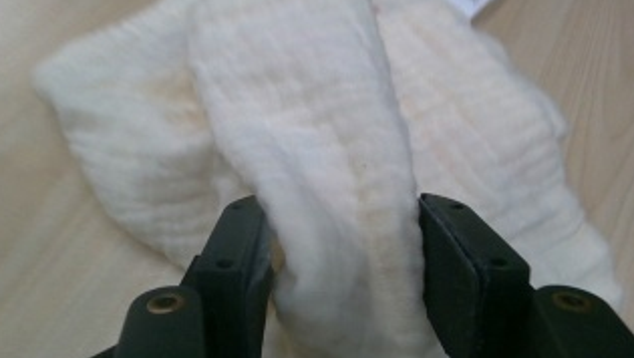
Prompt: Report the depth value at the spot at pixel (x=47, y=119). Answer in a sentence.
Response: Relative to the camera, the spot at pixel (x=47, y=119) sits at a depth of 151mm.

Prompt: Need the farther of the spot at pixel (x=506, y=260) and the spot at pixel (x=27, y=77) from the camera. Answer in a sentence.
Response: Of the pair the spot at pixel (x=506, y=260) and the spot at pixel (x=27, y=77), the one farther out is the spot at pixel (x=27, y=77).

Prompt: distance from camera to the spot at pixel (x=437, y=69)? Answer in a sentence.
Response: The spot at pixel (x=437, y=69) appears at a camera distance of 154mm.

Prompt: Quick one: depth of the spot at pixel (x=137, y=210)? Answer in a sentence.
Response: The distance between the lens and the spot at pixel (x=137, y=210) is 126mm.

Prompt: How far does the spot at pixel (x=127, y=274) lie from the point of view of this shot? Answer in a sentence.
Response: Measured from the camera, the spot at pixel (x=127, y=274) is 132mm away.

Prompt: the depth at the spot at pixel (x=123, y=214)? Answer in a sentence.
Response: The distance between the lens and the spot at pixel (x=123, y=214) is 131mm.

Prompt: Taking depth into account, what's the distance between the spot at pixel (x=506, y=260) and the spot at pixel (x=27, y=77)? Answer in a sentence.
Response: The distance of the spot at pixel (x=506, y=260) from the spot at pixel (x=27, y=77) is about 170mm.

